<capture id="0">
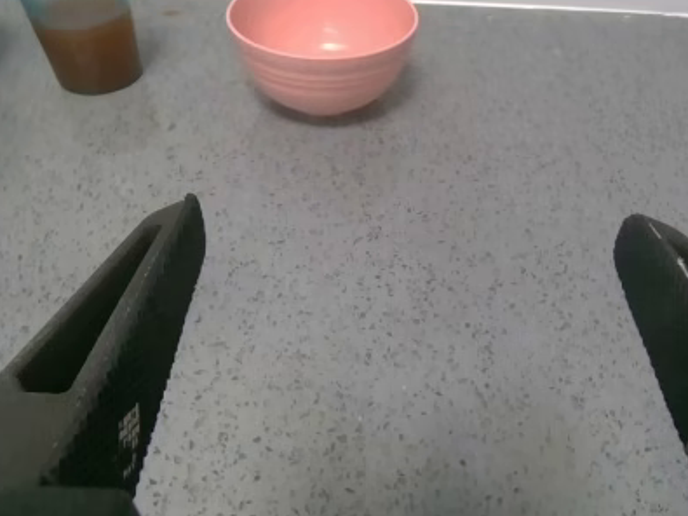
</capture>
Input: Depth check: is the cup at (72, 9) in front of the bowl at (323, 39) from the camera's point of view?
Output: Yep.
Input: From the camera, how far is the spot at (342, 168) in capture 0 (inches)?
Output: 16.5 in.
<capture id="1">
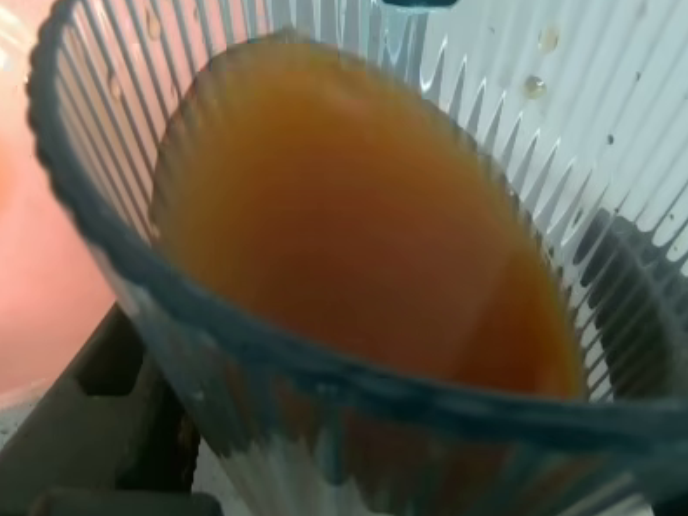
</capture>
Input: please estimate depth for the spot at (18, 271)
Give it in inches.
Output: 6.4 in.
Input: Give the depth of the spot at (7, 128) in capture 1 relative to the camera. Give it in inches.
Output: 6.9 in.
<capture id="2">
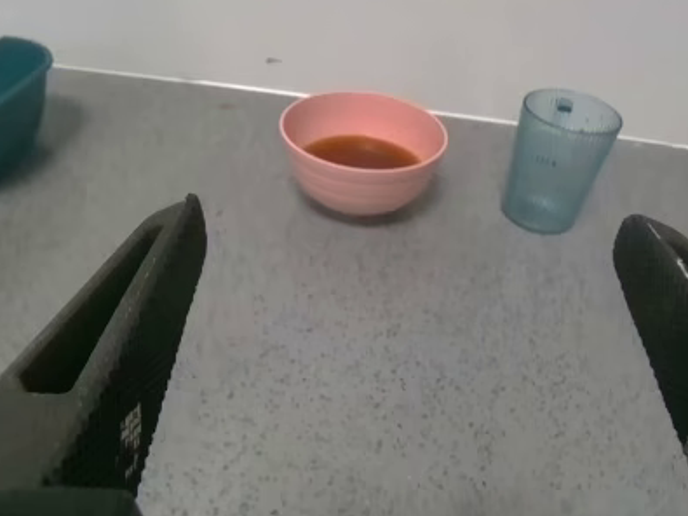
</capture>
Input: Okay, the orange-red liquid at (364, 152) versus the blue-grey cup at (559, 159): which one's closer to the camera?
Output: The blue-grey cup.
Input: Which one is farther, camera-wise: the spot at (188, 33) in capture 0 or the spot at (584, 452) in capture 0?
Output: The spot at (188, 33) in capture 0.
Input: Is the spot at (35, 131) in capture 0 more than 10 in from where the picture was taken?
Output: Yep.
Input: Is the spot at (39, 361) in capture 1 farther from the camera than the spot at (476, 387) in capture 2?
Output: Nope.
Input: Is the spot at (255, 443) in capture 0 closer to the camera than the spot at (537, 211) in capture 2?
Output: Yep.
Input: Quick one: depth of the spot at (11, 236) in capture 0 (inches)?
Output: 14.5 in.
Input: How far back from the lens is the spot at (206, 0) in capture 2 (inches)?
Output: 25.2 in.
